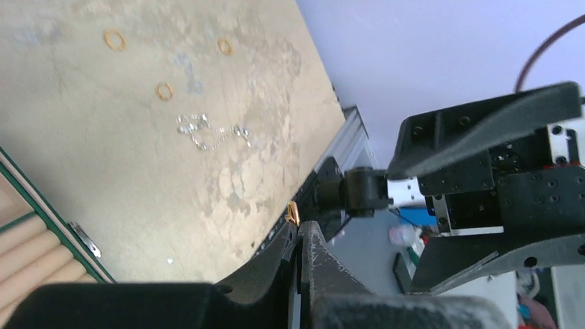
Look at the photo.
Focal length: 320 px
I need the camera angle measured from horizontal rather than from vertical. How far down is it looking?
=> ~38 deg
